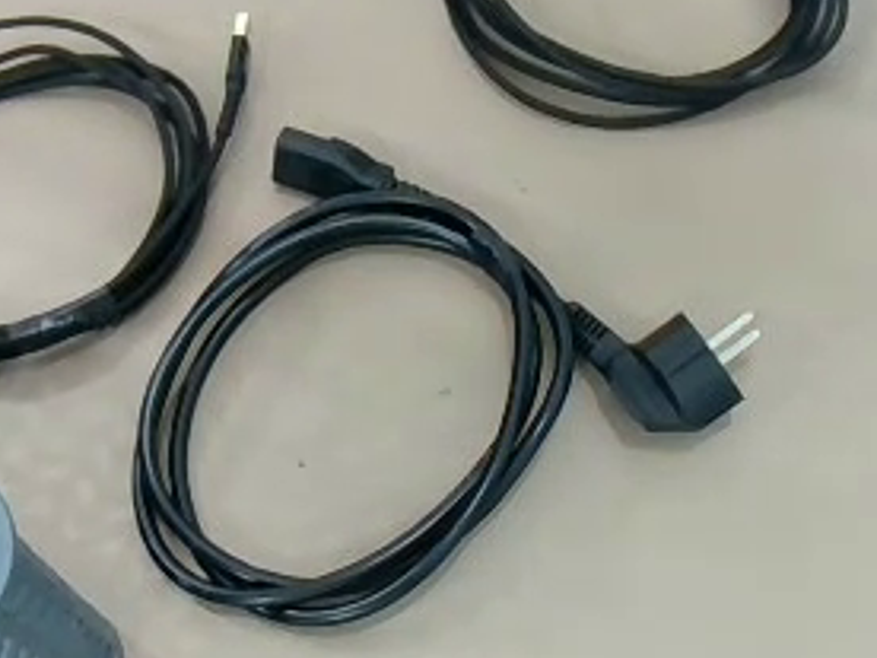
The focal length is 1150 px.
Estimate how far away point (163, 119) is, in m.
0.43
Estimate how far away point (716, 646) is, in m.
0.37
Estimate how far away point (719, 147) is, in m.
0.42
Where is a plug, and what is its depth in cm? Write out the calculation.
Position in the image: (672, 386)
Edge pixels: (659, 431), (665, 323)
Apparent span = sqrt((665 - 659)^2 + (431 - 323)^2) = 108 px
Real span: about 3.6 cm
Depth = focal length * real span / apparent span = 1150 * 3.6 / 108 = 38.3 cm
